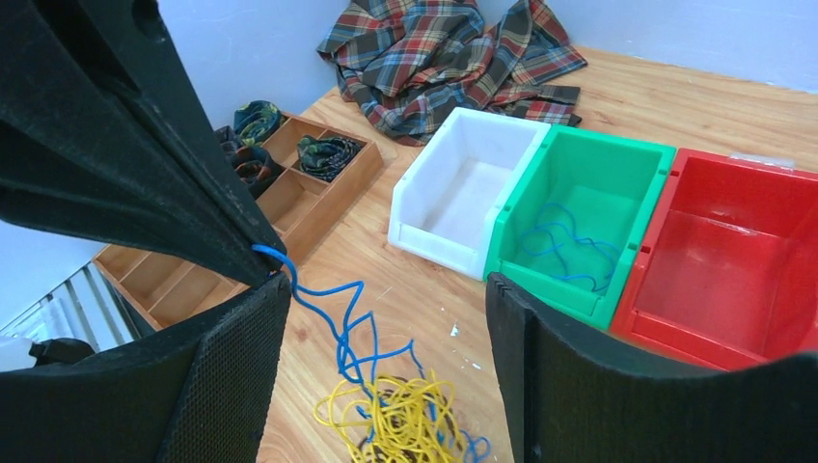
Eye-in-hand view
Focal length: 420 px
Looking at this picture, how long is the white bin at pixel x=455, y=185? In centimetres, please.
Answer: About 18.5 cm, I think.
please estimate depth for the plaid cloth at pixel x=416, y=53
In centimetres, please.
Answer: 64.2 cm or so.
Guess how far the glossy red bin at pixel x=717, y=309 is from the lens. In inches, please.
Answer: It's roughly 14.4 in from the lens.
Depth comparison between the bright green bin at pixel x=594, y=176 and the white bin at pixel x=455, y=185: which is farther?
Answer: The white bin is deeper.
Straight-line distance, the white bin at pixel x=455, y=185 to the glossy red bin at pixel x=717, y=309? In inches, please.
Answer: That's roughly 11.8 in.
